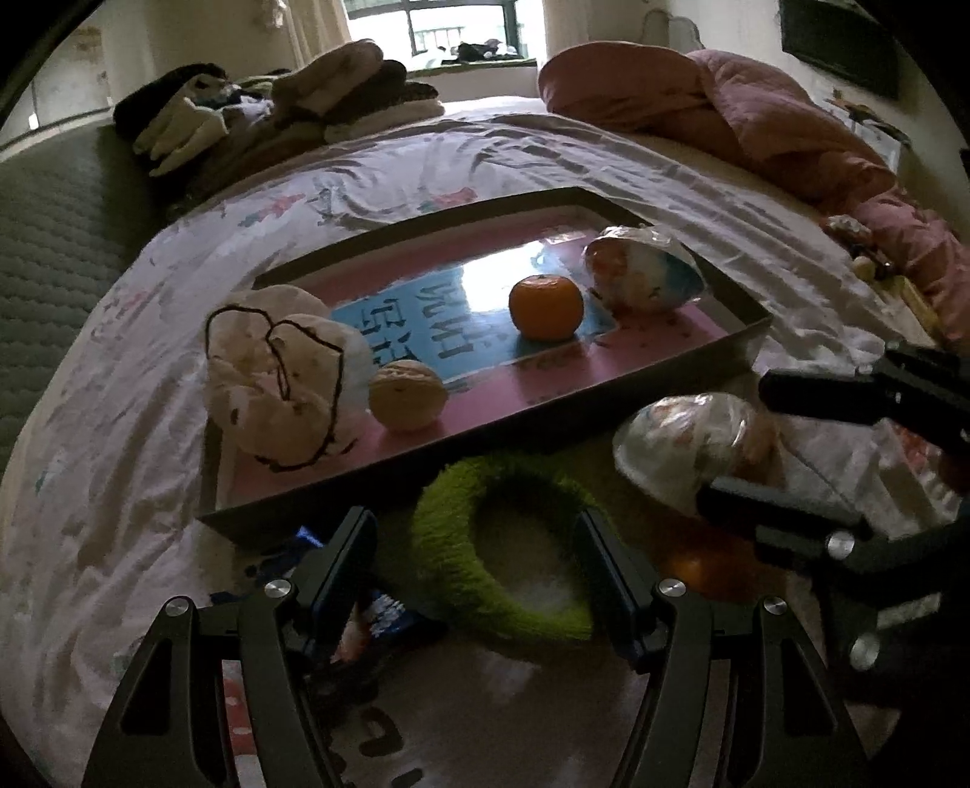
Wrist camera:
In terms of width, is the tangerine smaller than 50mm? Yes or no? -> Yes
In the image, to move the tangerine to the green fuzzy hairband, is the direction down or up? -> Down
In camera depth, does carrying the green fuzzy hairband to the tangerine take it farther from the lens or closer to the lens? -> Farther
